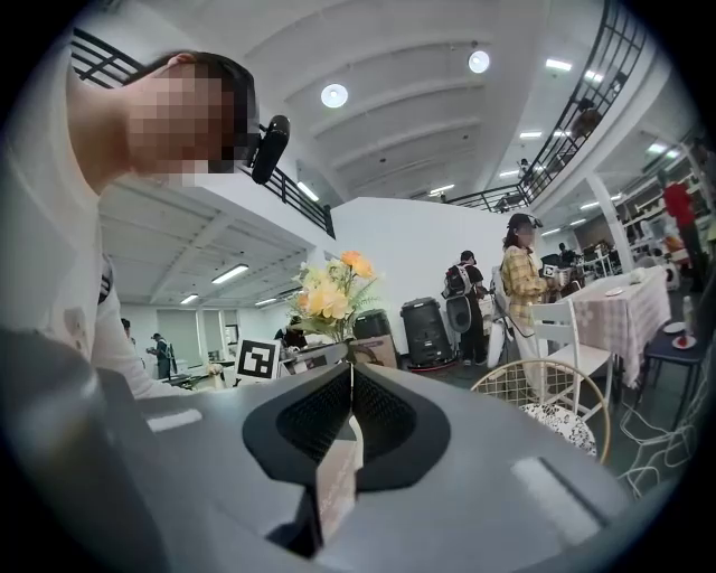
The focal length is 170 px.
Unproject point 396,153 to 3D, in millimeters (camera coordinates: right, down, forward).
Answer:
(1451, -4565, 5098)

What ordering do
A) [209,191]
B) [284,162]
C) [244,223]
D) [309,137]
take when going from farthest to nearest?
1. [309,137]
2. [284,162]
3. [244,223]
4. [209,191]

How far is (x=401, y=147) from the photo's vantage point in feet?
15.858

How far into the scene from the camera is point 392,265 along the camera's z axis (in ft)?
10.709

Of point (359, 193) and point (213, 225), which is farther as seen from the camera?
point (359, 193)

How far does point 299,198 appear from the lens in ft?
10.125

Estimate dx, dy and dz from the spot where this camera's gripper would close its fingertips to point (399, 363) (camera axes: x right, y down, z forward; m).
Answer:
(0.673, 1.164, 2.264)

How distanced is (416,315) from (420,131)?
229.82 inches

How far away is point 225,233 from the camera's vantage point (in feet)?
7.024

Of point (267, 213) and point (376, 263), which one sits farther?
point (376, 263)

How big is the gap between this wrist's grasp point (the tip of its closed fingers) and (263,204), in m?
2.287

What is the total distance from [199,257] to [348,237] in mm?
3018

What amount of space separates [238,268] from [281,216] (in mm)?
1396

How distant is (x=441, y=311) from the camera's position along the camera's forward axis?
273.3 cm

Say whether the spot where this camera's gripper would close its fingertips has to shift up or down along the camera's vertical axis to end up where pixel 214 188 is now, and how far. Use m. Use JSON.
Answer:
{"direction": "up", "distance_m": 0.928}

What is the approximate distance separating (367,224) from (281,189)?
6.101ft

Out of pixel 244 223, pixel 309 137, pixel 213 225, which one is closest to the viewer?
pixel 213 225

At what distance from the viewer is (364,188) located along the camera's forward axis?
6.621 meters

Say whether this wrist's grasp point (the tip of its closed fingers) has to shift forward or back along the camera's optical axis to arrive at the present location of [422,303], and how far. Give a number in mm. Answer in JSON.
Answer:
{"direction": "forward", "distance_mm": 2186}

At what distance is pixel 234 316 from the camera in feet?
20.662

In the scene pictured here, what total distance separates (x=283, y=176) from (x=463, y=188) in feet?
27.390

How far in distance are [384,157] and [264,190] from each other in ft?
16.893

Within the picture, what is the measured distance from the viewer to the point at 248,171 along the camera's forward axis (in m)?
1.838

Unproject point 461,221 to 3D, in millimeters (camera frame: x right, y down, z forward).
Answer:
(2100, -1220, 2948)

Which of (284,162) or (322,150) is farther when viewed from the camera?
(322,150)

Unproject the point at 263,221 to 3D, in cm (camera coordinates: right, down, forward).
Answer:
(-111.3, -74.1, 183.9)

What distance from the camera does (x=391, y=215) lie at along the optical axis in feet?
11.184
